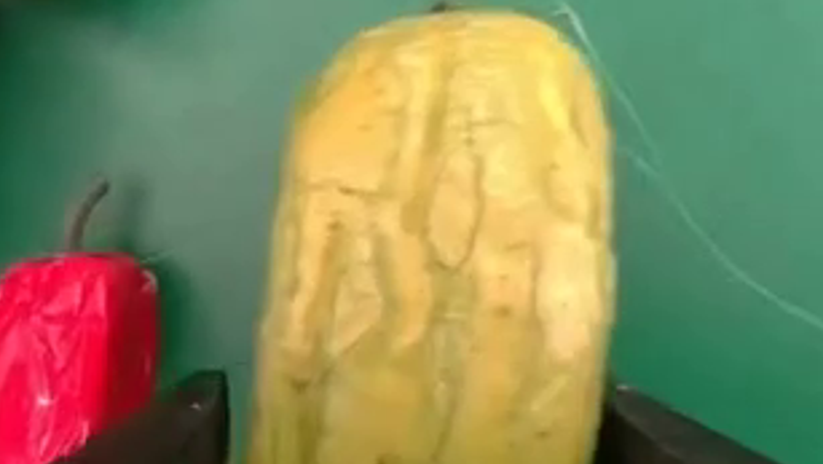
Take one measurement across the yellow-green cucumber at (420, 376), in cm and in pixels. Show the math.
True size ~ 3.6 cm
Endpoints: (254, 357), (600, 398)
Apparent size = sqrt((600 - 254)**2 + (398 - 357)**2) = 348 px
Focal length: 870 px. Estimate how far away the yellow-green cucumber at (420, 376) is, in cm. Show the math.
Distance from the camera = focal length * true size / apparent size = 870 * 3.6 / 348 = 9.0 cm
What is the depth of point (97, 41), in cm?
13.2
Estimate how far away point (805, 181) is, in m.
0.118
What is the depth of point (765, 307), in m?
0.118
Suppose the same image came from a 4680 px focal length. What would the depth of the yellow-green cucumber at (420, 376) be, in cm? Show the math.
Distance from the camera = focal length * true size / apparent size = 4680 * 3.6 / 348 = 48.4 cm
